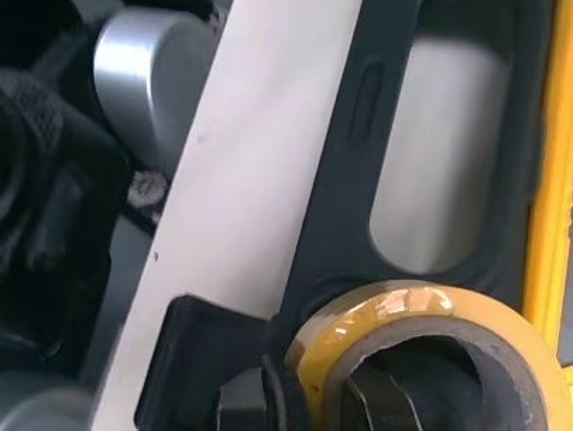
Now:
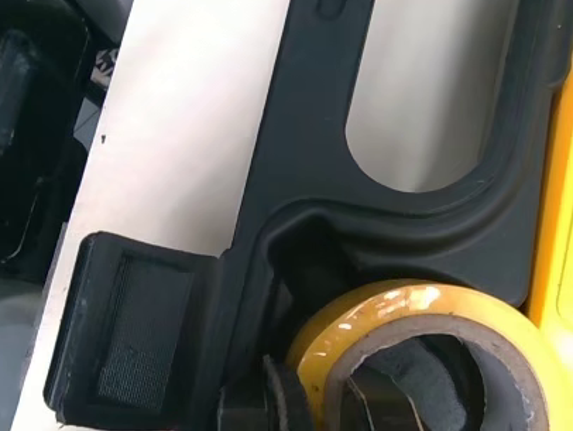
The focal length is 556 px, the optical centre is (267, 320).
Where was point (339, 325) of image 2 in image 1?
moved
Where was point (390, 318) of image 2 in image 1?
moved
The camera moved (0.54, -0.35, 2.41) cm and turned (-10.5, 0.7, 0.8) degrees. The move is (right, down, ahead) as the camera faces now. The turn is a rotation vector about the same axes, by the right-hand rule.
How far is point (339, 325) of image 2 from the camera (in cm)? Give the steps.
Match in image 1: it moved, so can't triangulate
Estimated depth ≈ 9.1 cm
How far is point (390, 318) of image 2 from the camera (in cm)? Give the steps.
Match in image 1: it moved, so can't triangulate
Estimated depth ≈ 9.1 cm
